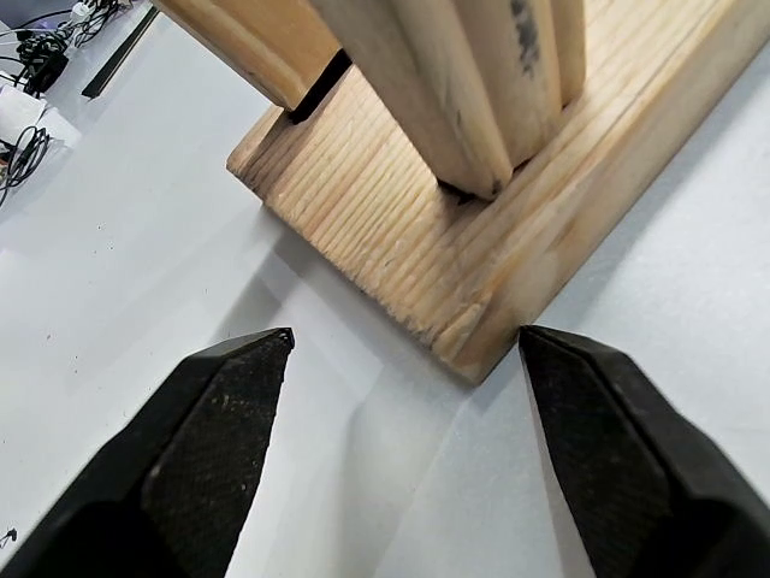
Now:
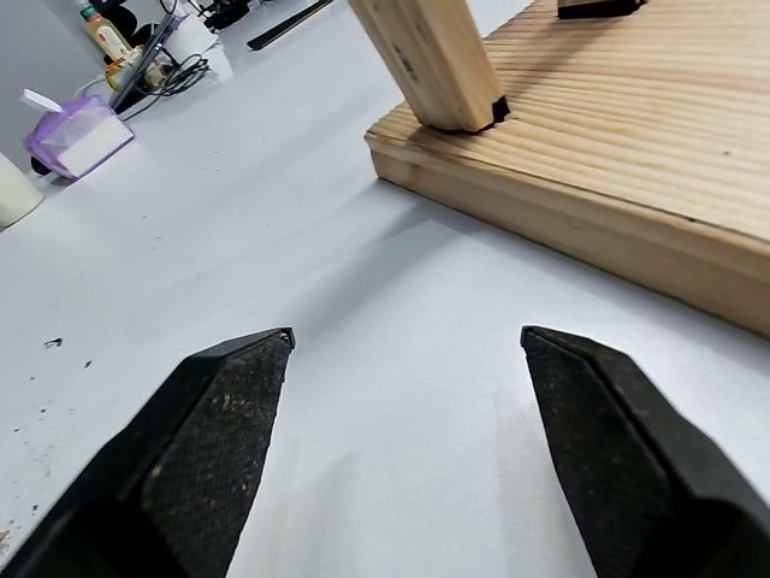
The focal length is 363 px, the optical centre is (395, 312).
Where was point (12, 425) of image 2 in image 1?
out of view
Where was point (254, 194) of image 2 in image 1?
[167, 259]
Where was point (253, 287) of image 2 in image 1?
hidden
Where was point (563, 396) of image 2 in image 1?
on the gripper
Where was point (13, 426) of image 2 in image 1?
out of view
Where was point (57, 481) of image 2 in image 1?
out of view
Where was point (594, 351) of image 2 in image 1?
on the gripper
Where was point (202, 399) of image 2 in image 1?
on the gripper
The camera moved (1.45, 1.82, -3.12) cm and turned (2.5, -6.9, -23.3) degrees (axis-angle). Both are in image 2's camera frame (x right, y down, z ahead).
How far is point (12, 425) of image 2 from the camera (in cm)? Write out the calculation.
In image 1: out of view, so can't triangulate
Depth by eye ~ 18.8 cm
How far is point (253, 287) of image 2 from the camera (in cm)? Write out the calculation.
In image 1: hidden, so can't triangulate
Depth by eye ~ 18.9 cm
